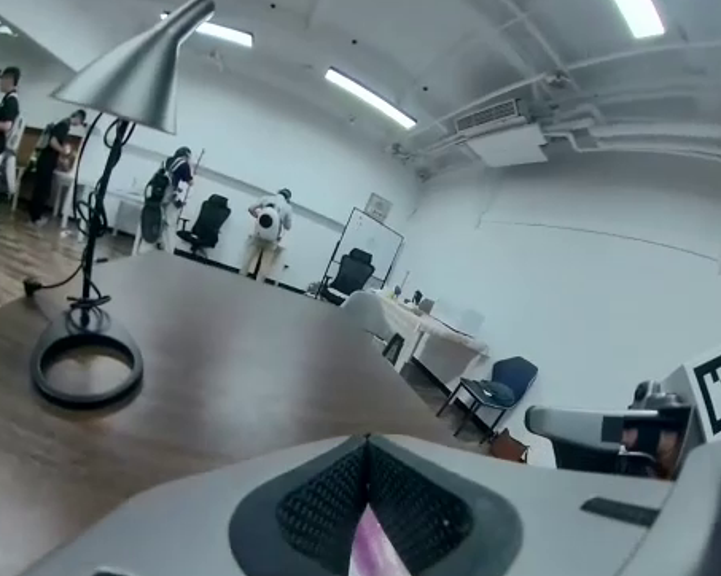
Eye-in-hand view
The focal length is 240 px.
Who is nearer to the camera, pixel [373, 206] or pixel [252, 255]? -> Pixel [252, 255].
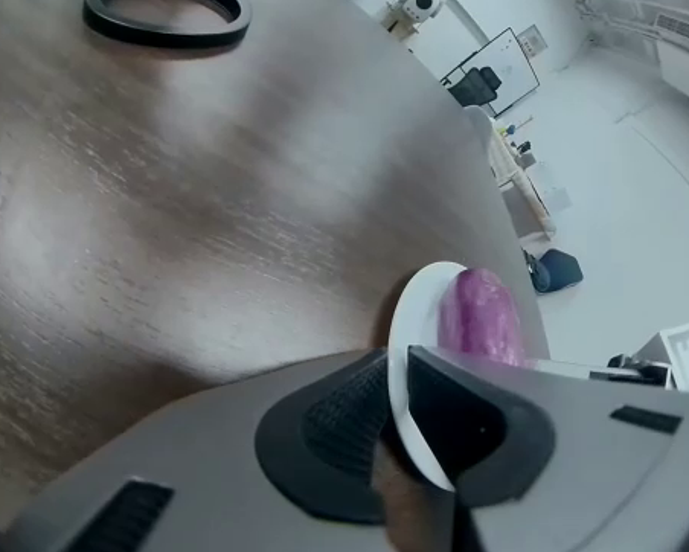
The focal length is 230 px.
Who is nearer to the camera, pixel [212, 351] or pixel [429, 256]? -> Pixel [212, 351].
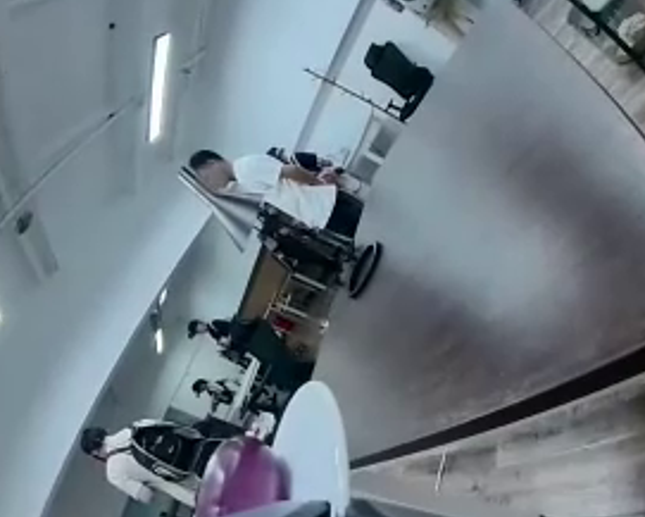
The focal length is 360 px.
Who is nearer to the camera, pixel [15, 358] or pixel [186, 58]? -> Pixel [15, 358].
